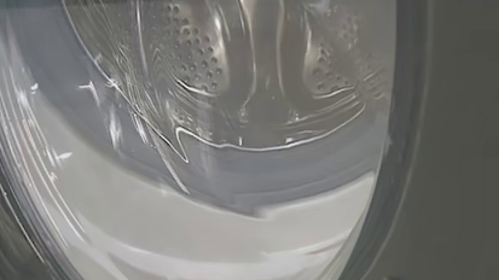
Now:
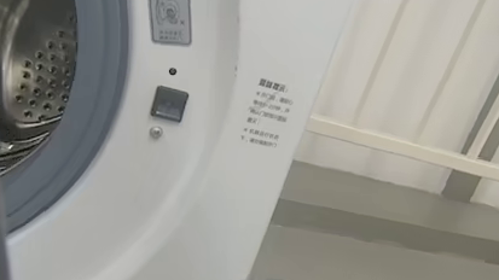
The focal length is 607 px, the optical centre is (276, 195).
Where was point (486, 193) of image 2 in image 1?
out of view
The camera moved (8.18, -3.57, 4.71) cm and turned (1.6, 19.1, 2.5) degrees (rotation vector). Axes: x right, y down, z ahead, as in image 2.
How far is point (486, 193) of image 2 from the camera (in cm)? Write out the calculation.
In image 1: out of view, so can't triangulate
Depth by eye: about 164.4 cm
